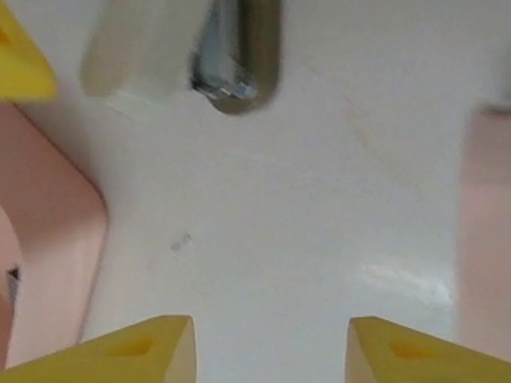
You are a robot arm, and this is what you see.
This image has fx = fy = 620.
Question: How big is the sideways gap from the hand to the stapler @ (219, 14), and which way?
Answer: 1.4cm left

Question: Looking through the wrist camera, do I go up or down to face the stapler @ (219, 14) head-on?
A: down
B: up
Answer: B

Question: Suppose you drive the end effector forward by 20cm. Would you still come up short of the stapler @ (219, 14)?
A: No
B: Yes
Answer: A

